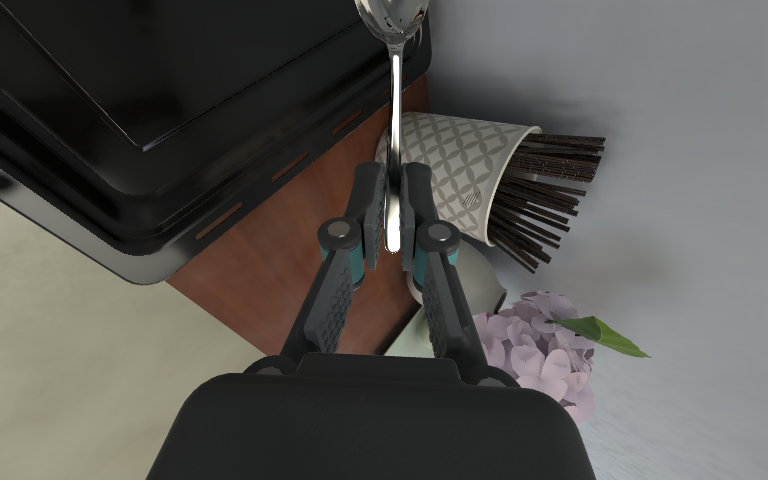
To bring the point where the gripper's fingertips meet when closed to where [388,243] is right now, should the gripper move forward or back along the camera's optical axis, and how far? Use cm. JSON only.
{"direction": "forward", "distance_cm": 2.6}

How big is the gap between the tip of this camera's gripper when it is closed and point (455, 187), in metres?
0.155

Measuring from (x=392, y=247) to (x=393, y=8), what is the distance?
0.102 meters

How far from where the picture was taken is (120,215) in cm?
18.0

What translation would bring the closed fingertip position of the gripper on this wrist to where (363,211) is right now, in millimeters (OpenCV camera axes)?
(-11, 6, -24)

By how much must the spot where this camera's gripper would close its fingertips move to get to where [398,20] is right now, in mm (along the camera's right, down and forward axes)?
(2, -64, -23)

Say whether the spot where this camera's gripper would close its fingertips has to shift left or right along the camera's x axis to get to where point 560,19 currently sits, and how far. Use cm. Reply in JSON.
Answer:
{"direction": "right", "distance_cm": 13.7}

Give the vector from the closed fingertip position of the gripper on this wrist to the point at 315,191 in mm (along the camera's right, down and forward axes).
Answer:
(-70, -30, 160)

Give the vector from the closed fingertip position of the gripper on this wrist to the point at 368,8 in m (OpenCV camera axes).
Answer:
(-0.009, -0.066, -0.027)

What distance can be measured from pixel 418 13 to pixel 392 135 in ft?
0.140

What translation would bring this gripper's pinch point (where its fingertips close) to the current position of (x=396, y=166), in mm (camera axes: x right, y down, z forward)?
(2, -16, 1)

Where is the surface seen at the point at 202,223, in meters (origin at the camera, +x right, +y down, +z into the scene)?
(-0.122, -0.011, 0.206)

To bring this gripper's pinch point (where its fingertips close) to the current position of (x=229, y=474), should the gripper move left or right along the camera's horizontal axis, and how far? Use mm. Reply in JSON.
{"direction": "left", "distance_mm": 26}

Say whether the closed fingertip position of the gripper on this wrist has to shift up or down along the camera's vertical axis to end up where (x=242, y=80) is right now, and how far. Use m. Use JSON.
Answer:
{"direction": "up", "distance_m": 0.092}

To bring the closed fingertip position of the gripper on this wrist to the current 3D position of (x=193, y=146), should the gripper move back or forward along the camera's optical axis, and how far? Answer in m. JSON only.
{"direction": "forward", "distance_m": 0.067}

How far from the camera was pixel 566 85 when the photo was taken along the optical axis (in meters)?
0.273

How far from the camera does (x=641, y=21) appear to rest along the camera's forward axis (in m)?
0.216

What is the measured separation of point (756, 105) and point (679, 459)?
27.18 inches

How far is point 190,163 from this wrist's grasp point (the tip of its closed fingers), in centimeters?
15.4

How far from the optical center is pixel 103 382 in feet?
3.826
